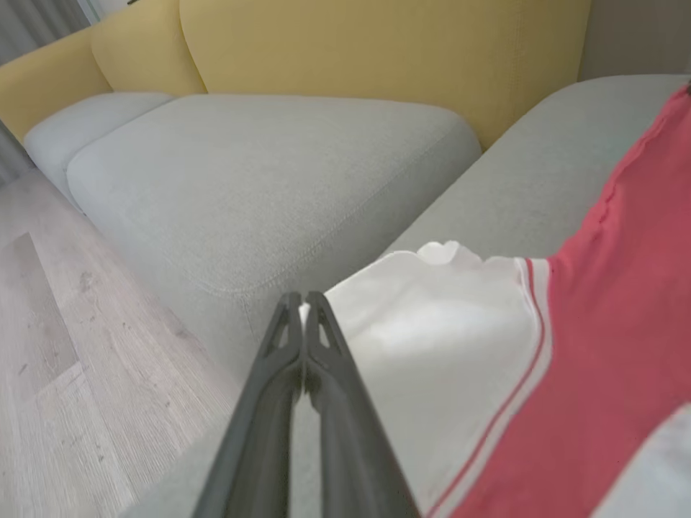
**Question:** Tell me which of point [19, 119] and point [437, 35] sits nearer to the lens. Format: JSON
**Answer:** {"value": "point [437, 35]"}

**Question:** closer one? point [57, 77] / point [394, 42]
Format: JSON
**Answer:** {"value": "point [394, 42]"}

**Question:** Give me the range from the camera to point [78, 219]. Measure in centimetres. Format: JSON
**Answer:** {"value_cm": 147.9}

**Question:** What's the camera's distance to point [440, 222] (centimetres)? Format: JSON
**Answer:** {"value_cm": 39.0}

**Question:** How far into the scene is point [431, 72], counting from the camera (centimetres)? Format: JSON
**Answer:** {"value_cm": 67.8}

